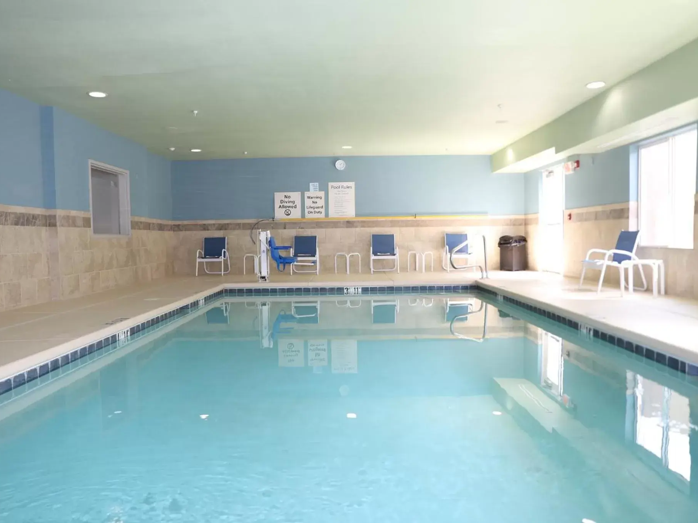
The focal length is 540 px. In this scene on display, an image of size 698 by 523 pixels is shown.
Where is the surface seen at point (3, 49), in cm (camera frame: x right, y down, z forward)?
(-272, -167, 427)

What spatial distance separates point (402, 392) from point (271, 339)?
6.14 feet

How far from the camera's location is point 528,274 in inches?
352

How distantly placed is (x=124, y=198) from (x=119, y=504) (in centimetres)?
714

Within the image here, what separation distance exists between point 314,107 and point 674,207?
432 centimetres

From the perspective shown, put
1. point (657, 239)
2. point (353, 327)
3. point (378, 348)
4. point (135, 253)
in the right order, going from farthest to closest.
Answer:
point (135, 253), point (657, 239), point (353, 327), point (378, 348)

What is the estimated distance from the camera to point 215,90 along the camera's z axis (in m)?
5.57

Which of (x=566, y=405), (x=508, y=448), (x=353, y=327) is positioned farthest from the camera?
(x=353, y=327)

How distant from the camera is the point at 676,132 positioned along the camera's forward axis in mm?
5796

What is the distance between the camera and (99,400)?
3093mm

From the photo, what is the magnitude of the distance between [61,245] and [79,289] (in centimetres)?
68

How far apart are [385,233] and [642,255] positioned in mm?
4739

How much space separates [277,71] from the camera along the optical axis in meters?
4.95

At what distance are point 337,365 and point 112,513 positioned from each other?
6.75ft

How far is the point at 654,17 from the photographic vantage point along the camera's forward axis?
12.4ft

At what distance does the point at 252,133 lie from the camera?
25.5ft

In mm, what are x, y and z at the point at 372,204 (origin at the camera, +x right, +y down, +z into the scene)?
(449, -1084, 10248)

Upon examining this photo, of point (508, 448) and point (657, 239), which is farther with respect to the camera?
point (657, 239)

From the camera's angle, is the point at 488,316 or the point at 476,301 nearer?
the point at 488,316

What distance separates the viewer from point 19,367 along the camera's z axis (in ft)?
10.5

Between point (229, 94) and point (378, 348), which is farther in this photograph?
point (229, 94)

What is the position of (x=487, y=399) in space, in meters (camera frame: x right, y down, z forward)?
(0.75, 0.75, 2.94)

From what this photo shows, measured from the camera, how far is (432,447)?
2.29 m
